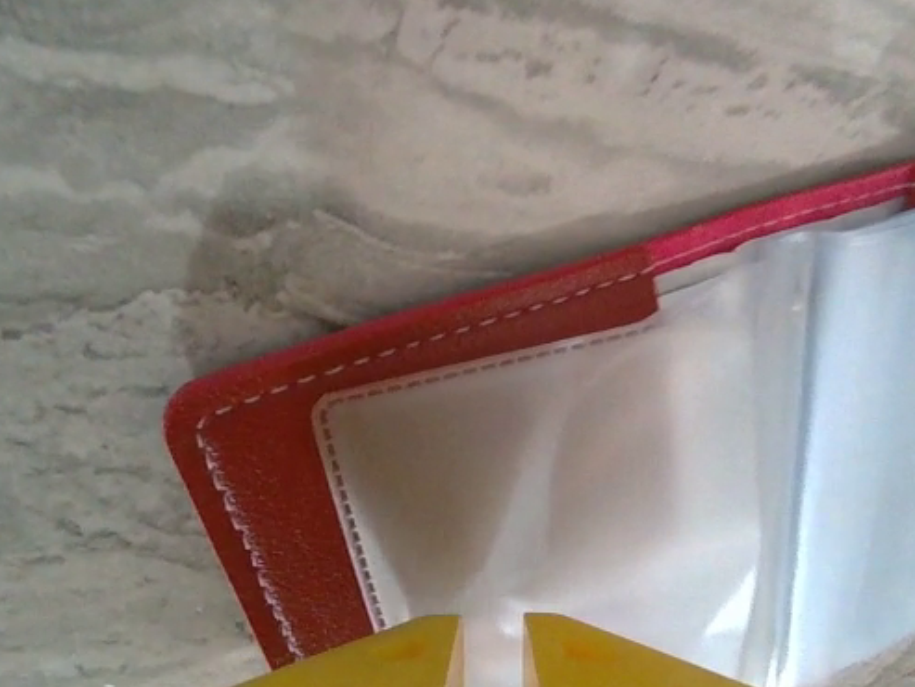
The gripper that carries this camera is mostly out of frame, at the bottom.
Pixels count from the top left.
Prompt: The red cover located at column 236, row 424: lateral and vertical shift needed to align the TCP, in cm?
Response: left 2.8 / up 3.3

Prompt: Looking at this photo, what's the depth of the red cover, in cm? Leave out the unit.
Response: 7.9

